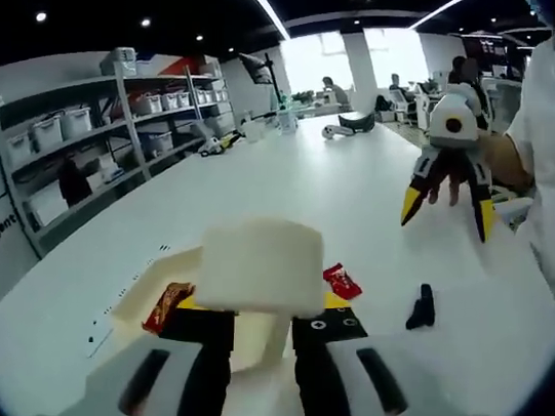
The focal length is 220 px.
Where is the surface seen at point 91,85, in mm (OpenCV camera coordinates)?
(-1812, -1179, 1268)

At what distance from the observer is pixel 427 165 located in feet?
0.805

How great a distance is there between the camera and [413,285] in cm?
19.0

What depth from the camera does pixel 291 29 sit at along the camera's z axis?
3.931 meters

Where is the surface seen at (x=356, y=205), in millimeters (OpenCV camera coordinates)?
(139, -3, 363)

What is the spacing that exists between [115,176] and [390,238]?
8.031ft

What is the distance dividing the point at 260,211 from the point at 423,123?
4388 millimetres

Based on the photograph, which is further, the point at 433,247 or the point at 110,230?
the point at 110,230

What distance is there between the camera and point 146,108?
7.105 ft

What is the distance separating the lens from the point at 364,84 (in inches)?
176.27

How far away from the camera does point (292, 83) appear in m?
4.811

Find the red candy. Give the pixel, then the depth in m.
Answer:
(341, 281), 0.215 m

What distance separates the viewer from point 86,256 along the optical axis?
0.374 meters

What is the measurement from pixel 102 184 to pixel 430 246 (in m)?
2.430

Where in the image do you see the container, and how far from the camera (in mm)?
(140, 300), 222 mm

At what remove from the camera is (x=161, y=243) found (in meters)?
0.382

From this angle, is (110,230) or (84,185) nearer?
(110,230)

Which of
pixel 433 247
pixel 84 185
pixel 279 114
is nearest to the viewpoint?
pixel 433 247

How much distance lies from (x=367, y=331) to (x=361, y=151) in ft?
1.892
